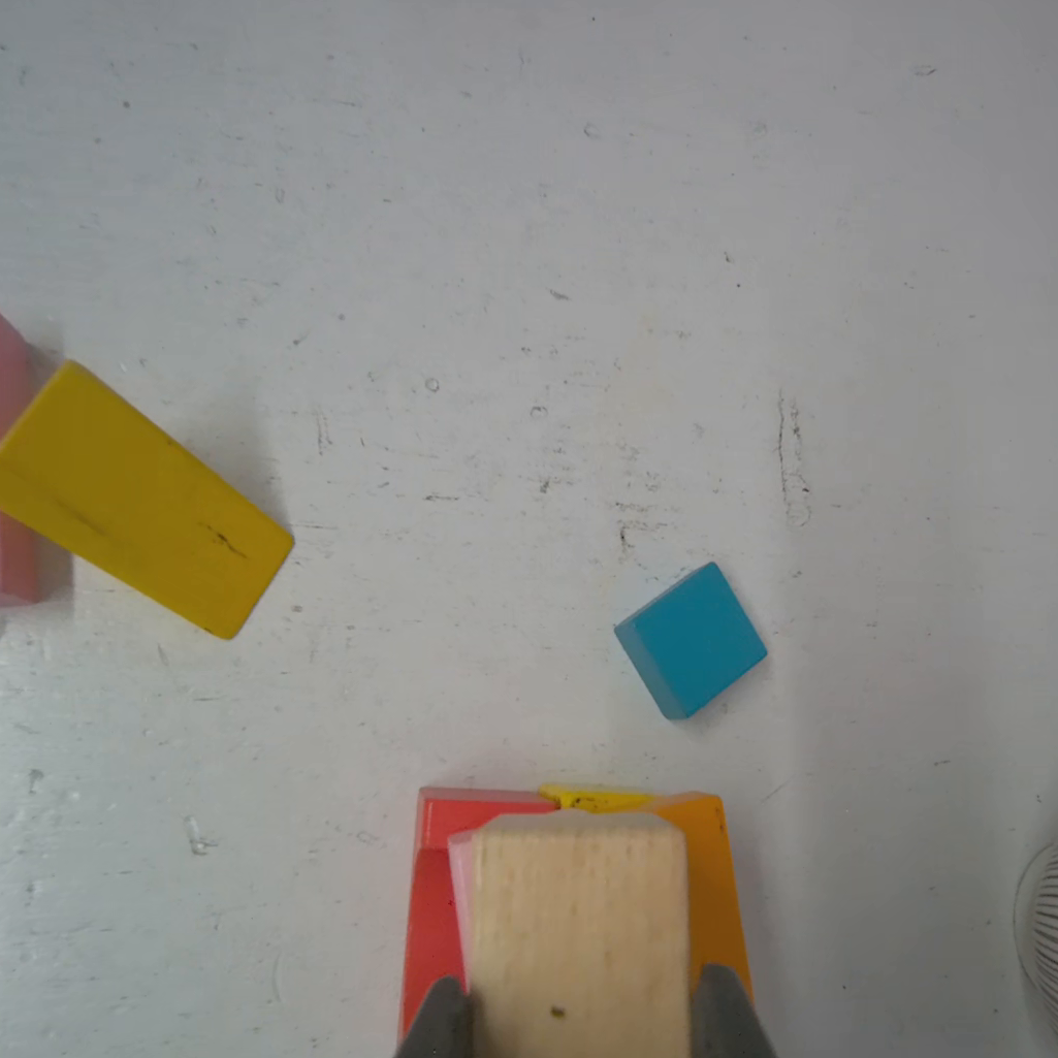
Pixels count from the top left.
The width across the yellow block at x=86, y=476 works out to 3.0 centimeters.
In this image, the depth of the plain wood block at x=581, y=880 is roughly 8.5 centimeters.
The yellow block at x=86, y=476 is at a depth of 13.9 centimeters.
